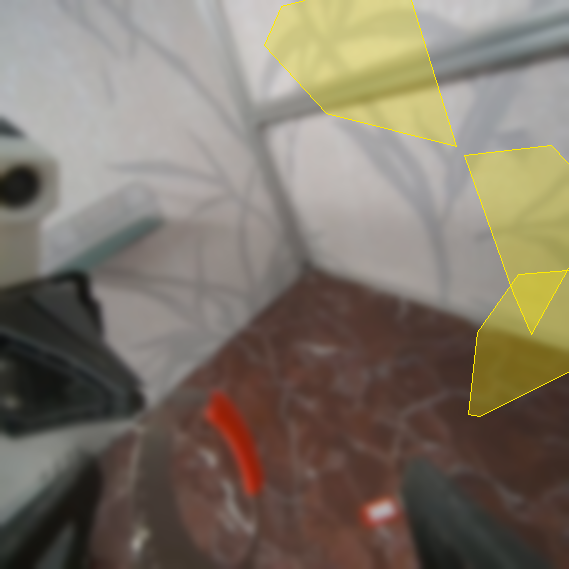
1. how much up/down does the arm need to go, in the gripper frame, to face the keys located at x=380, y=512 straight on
Estimate: 326 millimetres down.
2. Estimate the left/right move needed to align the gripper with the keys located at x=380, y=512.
169 millimetres to the right or so.
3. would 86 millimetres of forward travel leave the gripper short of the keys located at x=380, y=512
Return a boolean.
True
